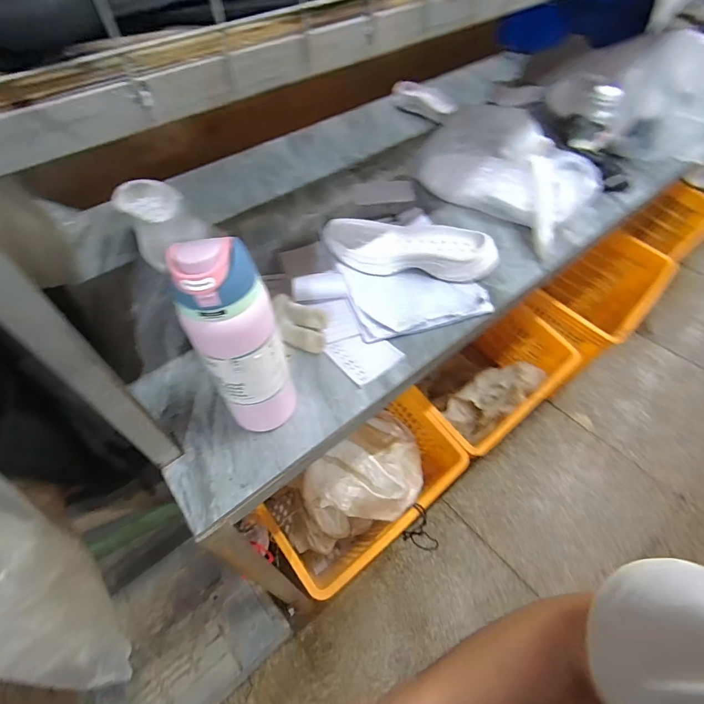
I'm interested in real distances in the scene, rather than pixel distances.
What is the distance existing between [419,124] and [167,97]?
970 millimetres

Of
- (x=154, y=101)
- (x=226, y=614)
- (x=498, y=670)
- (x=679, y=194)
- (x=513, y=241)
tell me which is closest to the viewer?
(x=154, y=101)

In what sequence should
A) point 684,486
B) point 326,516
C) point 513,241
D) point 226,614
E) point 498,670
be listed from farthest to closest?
point 684,486 > point 326,516 > point 226,614 > point 513,241 > point 498,670

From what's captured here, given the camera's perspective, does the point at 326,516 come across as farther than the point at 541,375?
No

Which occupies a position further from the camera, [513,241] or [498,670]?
[513,241]

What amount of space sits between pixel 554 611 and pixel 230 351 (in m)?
0.360

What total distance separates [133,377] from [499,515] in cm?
123.2

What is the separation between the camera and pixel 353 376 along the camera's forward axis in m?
0.556

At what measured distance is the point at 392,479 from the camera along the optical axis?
88.3cm

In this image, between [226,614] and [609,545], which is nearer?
[226,614]

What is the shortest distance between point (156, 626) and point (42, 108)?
40.51 inches

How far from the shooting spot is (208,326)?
14.56 inches

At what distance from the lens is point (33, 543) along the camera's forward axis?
43.1 centimetres

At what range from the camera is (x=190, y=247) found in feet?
1.062

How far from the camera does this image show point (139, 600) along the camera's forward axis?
907 millimetres

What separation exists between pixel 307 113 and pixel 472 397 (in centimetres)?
121.5

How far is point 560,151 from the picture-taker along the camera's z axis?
2.671ft

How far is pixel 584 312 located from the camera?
5.903ft

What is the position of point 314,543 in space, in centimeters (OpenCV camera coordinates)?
(-9.9, 50.6, 103.6)

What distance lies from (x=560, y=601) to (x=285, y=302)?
0.504 m

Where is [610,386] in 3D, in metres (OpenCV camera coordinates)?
(1.060, 0.142, 1.611)

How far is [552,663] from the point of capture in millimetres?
309

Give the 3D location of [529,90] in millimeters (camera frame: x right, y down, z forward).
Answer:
(513, -755, 1133)
